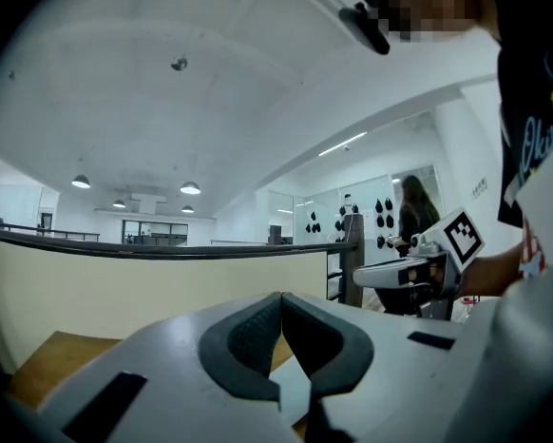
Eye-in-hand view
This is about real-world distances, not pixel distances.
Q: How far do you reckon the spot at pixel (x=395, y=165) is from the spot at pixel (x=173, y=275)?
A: 3.50 m
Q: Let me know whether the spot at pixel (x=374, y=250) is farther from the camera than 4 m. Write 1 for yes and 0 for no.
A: 0
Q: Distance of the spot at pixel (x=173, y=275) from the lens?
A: 0.36 m
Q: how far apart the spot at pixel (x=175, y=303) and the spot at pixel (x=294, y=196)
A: 3.92 m
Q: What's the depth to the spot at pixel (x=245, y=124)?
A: 2.68 m
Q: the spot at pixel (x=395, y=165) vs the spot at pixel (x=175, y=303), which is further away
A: The spot at pixel (x=395, y=165)
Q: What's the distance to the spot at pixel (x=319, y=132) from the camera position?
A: 1.59 m
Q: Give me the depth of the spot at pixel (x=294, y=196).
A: 4.05 m
